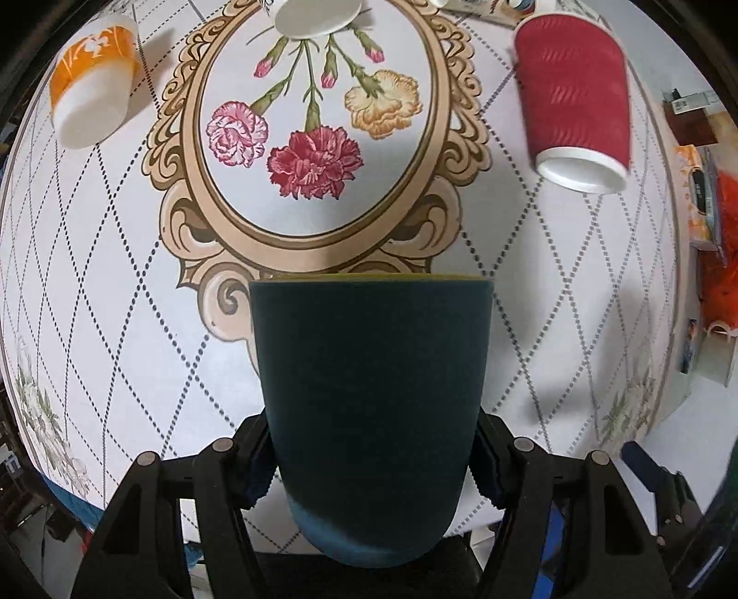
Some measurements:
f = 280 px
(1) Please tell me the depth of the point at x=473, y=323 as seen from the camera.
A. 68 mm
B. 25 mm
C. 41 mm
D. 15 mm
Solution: A
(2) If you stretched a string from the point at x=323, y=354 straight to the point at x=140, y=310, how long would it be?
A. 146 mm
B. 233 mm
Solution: A
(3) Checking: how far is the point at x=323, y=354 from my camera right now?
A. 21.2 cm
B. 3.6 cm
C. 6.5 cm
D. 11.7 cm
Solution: C
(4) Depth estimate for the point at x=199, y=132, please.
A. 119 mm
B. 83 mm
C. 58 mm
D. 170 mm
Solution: A
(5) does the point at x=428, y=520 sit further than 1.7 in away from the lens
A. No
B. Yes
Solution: B
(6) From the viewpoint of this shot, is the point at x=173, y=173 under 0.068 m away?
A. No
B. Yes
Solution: A
